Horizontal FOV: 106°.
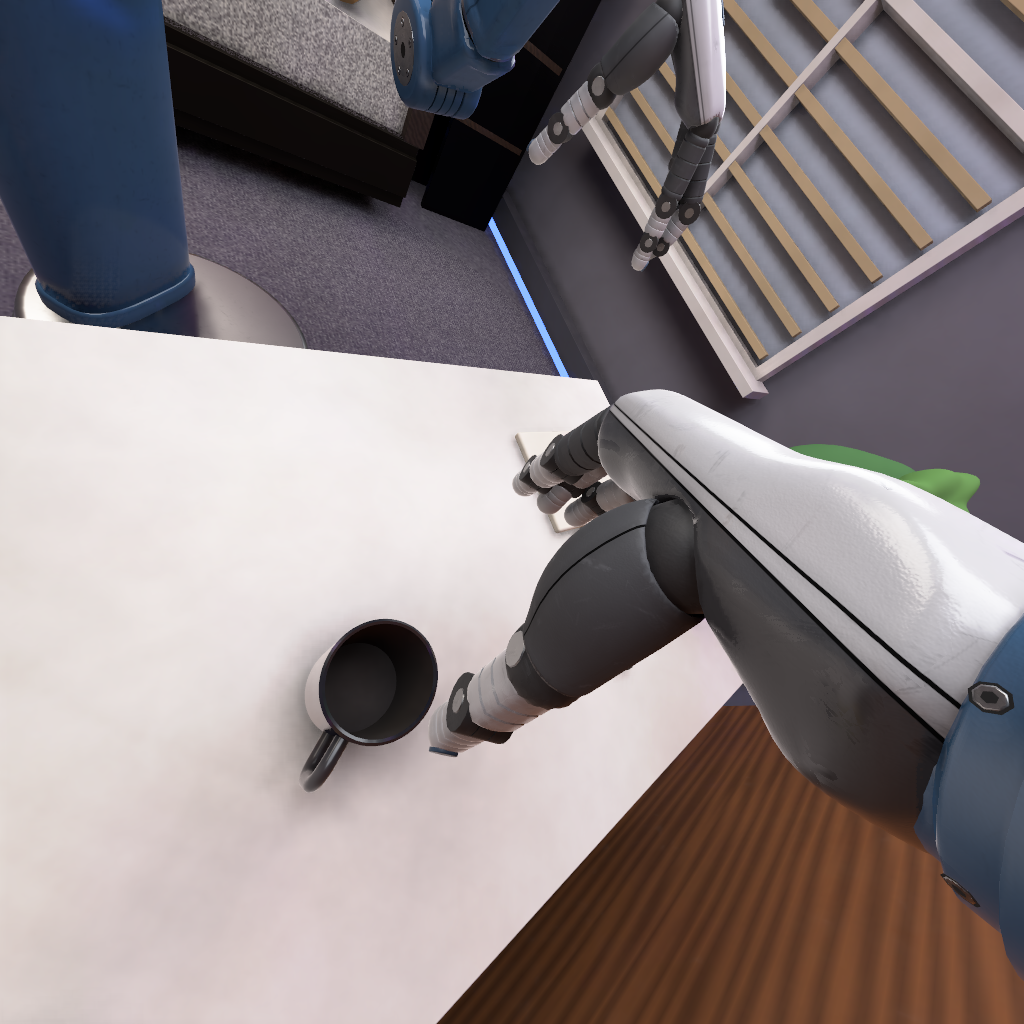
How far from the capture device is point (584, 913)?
581mm

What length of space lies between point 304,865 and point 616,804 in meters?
0.345

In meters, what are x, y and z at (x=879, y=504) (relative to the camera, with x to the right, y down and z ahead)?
(0.065, -0.001, 0.068)

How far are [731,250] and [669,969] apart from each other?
2026 mm

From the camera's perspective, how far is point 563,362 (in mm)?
2210

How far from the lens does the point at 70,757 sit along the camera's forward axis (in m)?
0.262

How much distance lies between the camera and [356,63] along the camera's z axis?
1382 millimetres

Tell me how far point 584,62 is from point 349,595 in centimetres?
288.8

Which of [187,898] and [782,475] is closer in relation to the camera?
[782,475]

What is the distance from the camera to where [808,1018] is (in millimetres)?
367

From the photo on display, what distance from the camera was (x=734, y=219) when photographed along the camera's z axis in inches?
58.77

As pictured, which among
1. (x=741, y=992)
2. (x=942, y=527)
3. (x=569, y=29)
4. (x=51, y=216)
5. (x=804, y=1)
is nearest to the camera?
(x=942, y=527)

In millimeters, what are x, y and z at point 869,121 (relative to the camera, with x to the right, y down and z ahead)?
(1110, -1212, 1184)

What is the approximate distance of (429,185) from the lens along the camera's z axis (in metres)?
2.077

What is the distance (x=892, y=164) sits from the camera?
1.162m

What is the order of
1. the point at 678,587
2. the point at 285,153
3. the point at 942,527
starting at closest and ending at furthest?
the point at 942,527 < the point at 678,587 < the point at 285,153

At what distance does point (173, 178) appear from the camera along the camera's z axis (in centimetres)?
73.4

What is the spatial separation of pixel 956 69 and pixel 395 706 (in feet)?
6.503

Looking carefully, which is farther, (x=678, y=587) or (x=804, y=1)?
(x=804, y=1)

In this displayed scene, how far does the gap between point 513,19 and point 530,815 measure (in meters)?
0.879

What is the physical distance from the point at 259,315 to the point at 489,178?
73.42 inches

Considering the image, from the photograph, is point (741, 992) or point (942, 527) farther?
point (741, 992)

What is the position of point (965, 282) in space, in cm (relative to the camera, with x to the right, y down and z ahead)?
(134.6, -68.1, 113.3)
